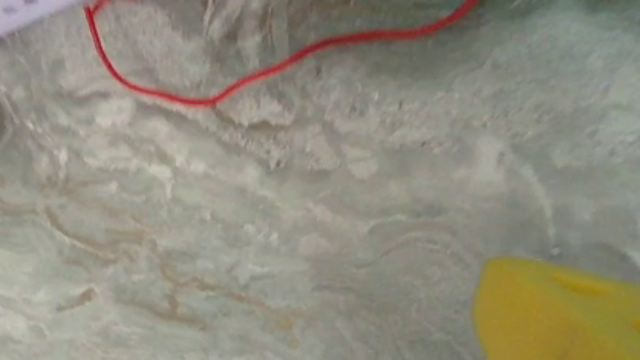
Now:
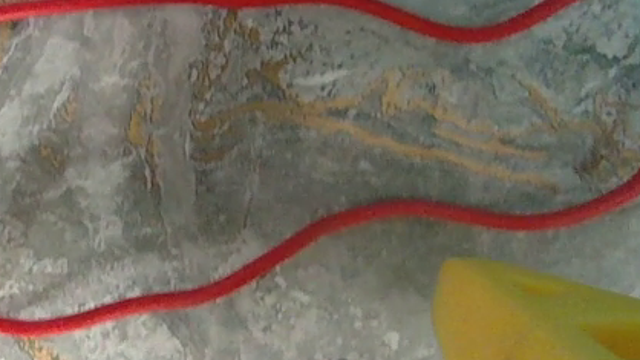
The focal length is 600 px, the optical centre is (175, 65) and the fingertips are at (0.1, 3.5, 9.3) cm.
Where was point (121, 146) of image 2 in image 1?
[259, 28]
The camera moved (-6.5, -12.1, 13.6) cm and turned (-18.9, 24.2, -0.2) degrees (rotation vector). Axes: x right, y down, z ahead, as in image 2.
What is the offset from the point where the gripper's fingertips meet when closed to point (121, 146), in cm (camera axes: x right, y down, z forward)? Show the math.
Same point in image 1: (259, 28)
Lens distortion: small
Corrected for the turn = (259, 28) rotated by (18.9, -24.2, 0.2) degrees = (-5, -191)
Parallax in y = -191 − 146 = -337 px
Pixels from centre = -191 − 65 = -256 px
Depth = (focal length × move down − pixels from centre × move ahead) / parallax = (600 × (-12.1) − (-256) × 13.6) / (-337) = (-7260 − (-3481.6)) / (-337) = -3778.4 / (-337) = 11.2 cm
Right of the camera = (x − centre x) × depth / focal length = (121 − 175) × 11.2 / 600 = -1.0 cm
Down from the camera = (y − centre y) × depth / focal length = (146 − 65) × 11.2 / 600 = 1.5 cm
From the fingertips = (right, down, depth) − fingertips = (-1.0, 1.5, 11.2) − (0.1, 3.5, 9.3) = (-1.1, -2.0, 1.9) cm
If I closed now, would that point be between the fingertips? no
